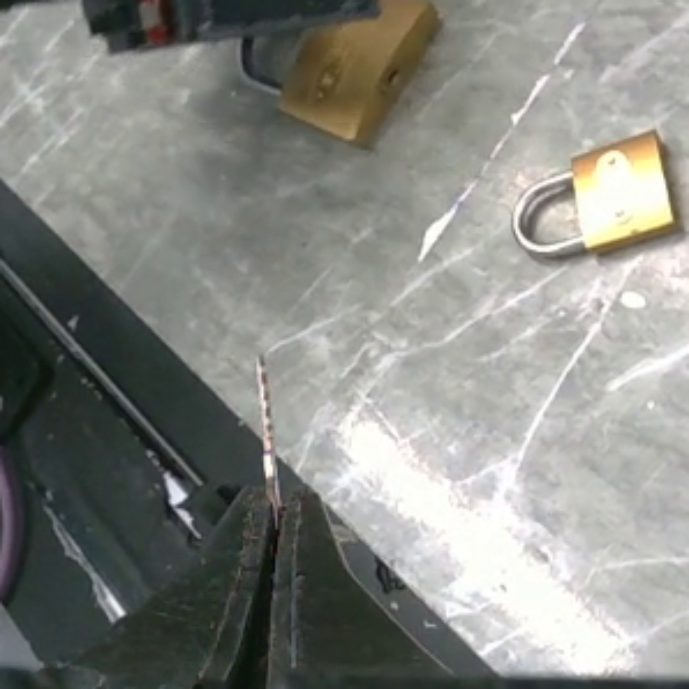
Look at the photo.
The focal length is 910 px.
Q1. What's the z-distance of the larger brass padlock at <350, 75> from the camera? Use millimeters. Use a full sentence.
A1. The larger brass padlock at <350, 75> is at a depth of 391 mm.

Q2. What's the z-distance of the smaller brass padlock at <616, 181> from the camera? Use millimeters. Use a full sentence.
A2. The smaller brass padlock at <616, 181> is at a depth of 319 mm.

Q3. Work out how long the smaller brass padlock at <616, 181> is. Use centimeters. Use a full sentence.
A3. Measured end to end, the smaller brass padlock at <616, 181> is approximately 5.7 cm.

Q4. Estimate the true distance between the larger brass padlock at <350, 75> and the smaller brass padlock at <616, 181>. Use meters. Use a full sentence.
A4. The direct distance between the larger brass padlock at <350, 75> and the smaller brass padlock at <616, 181> works out to 0.132 m.

